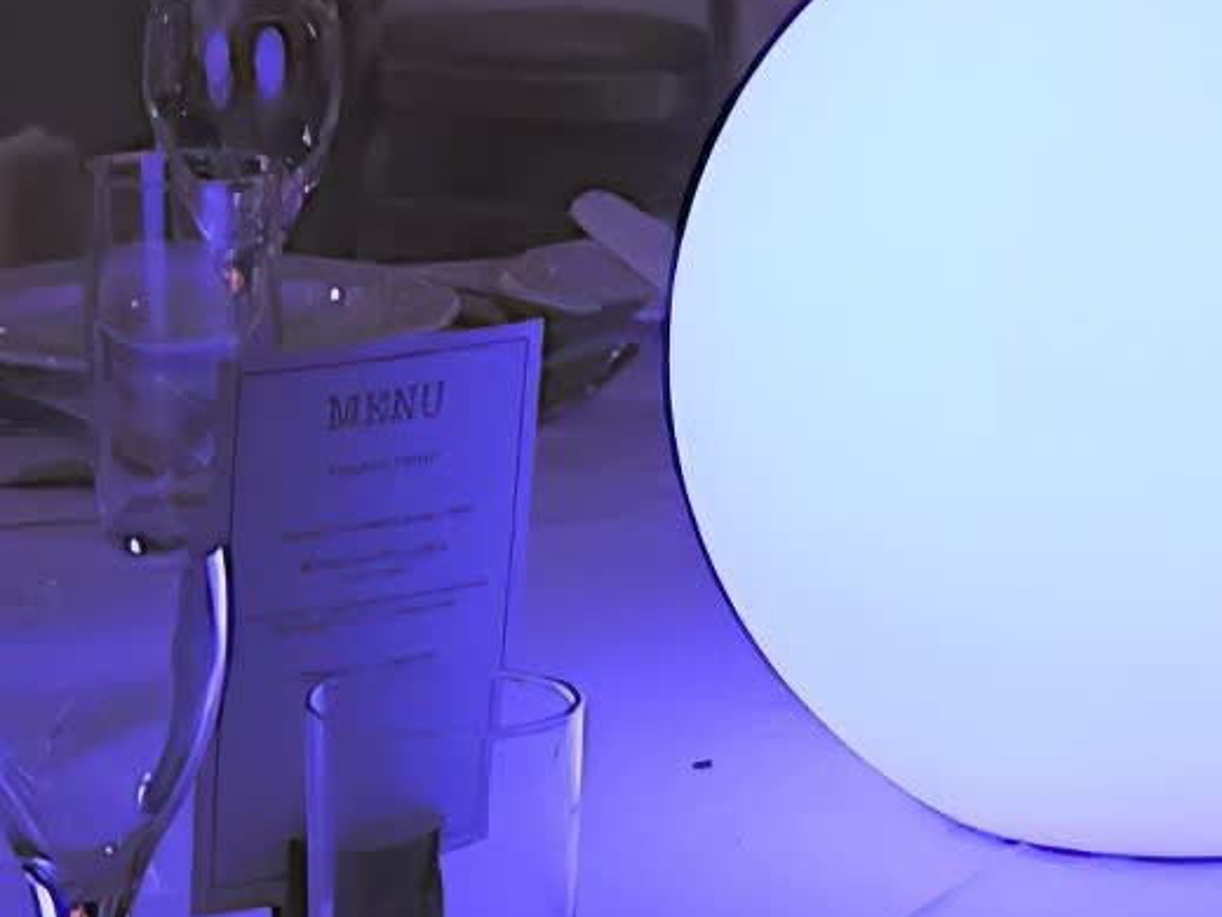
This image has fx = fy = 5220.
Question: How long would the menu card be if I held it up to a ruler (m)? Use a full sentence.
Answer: The span of the menu card along its longest direction is 0.17m.

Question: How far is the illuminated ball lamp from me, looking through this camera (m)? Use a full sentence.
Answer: Looking through the camera, the illuminated ball lamp is about 1.44m away.

